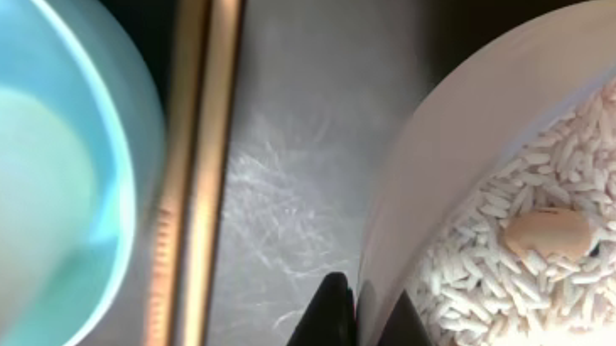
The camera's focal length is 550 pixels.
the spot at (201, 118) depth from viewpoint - 16.6cm
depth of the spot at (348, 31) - 15.2cm
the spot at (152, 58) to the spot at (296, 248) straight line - 7.4cm
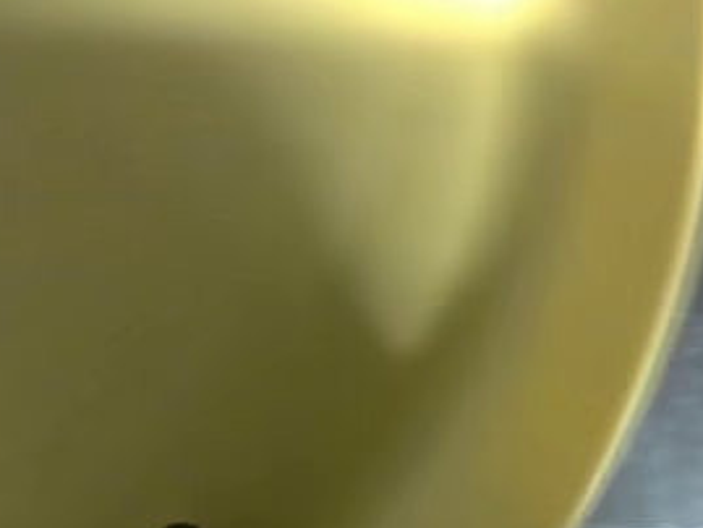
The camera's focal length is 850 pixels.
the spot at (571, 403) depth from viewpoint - 9.2cm
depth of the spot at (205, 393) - 9.9cm
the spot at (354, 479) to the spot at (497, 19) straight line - 5.4cm
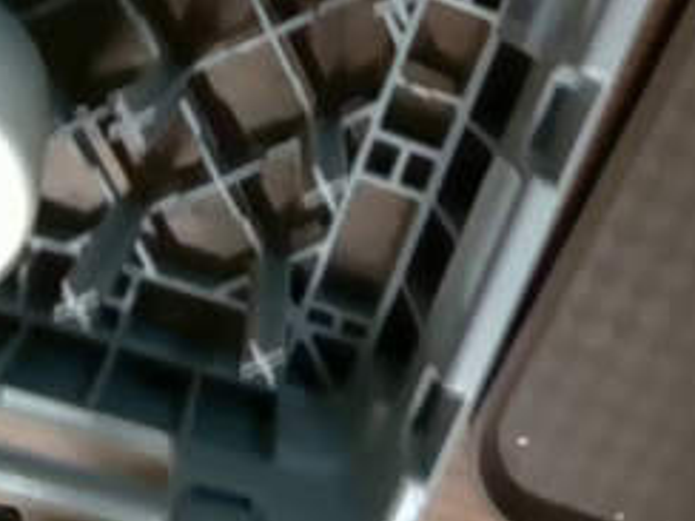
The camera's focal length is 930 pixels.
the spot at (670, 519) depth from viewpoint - 39.8cm
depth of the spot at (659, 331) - 36.8cm
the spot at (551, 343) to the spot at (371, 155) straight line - 10.8cm
